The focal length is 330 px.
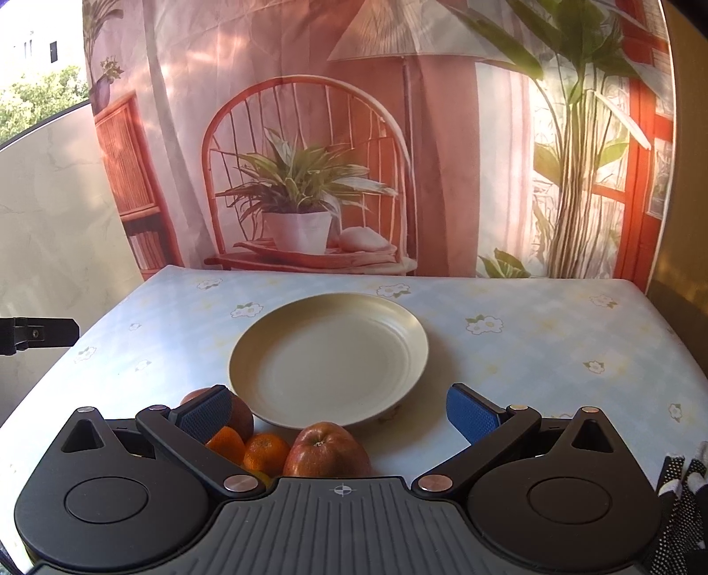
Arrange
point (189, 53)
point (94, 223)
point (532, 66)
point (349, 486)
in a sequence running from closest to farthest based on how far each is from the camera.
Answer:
point (349, 486) → point (532, 66) → point (189, 53) → point (94, 223)

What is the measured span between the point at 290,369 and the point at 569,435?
11.76 inches

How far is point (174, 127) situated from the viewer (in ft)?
1.812

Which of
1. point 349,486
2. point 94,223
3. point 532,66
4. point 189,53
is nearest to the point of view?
point 349,486

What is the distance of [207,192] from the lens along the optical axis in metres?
0.634

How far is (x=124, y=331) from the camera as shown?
458mm

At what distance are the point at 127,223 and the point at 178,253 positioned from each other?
0.193m

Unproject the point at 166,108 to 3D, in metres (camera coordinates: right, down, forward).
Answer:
(-0.358, -0.416, 0.529)

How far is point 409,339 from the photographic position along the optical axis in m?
0.339

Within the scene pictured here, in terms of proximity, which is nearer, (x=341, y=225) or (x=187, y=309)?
(x=187, y=309)

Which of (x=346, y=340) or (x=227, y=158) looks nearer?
(x=346, y=340)

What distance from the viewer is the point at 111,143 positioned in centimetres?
60.3

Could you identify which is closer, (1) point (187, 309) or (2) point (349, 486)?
(2) point (349, 486)

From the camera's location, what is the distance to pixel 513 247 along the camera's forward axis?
0.532m

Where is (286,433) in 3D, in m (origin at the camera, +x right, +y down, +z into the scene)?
(-0.046, 0.108, 0.274)

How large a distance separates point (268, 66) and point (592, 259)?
66.9 centimetres

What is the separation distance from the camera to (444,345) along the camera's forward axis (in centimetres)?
34.6

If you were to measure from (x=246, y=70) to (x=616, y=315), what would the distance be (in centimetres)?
69.7

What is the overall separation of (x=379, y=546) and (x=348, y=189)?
56.2cm

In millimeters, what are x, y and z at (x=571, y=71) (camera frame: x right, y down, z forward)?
(362, -371, 318)

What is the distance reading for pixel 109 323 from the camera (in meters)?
0.486

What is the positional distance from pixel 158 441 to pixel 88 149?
3.705 feet

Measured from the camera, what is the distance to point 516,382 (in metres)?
0.283
